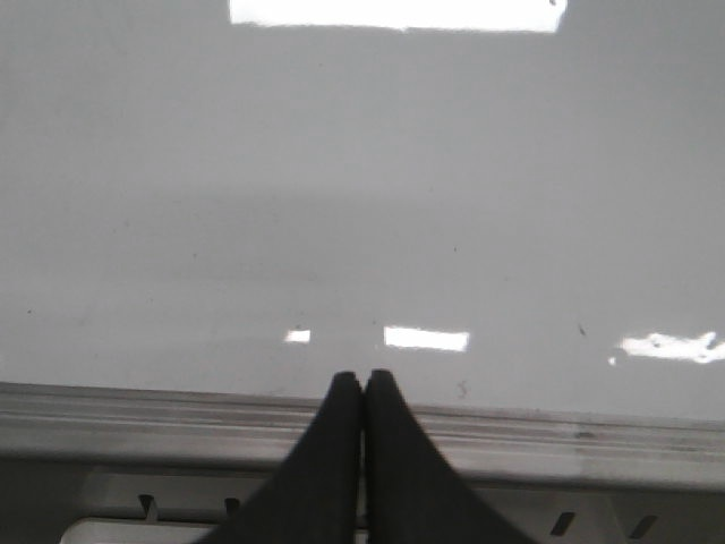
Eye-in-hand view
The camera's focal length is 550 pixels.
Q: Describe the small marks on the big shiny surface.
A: It has small dark specks scattered over it.
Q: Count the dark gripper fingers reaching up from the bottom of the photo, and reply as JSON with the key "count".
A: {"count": 2}
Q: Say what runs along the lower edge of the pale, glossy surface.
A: a metallic-looking strip
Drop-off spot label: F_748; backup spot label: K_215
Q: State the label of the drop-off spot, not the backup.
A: The drop-off spot label is F_748.
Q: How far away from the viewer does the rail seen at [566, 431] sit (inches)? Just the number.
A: 6.4
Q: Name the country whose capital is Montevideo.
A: Montevideo is the capital of Uruguay.
